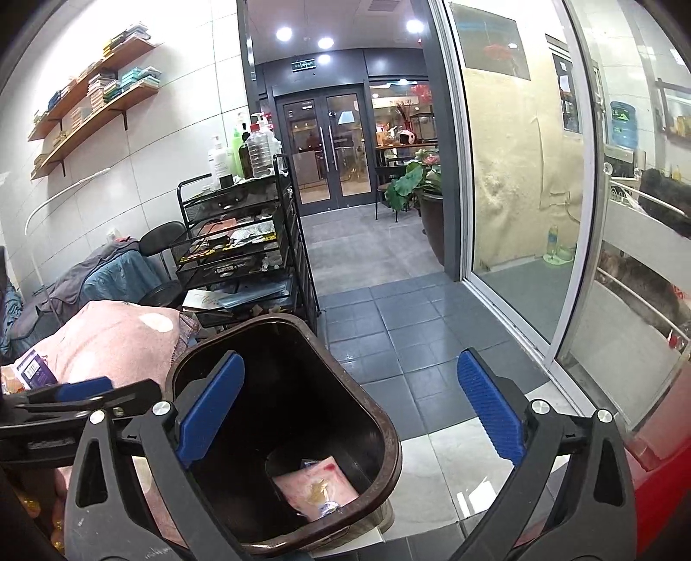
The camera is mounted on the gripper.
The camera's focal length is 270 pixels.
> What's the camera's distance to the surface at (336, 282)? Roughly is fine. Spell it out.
One hundred ninety-seven centimetres.
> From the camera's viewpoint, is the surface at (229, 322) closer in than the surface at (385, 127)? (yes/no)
Yes.
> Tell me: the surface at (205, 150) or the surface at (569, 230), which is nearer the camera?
The surface at (205, 150).
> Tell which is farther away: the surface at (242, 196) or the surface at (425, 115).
The surface at (425, 115).
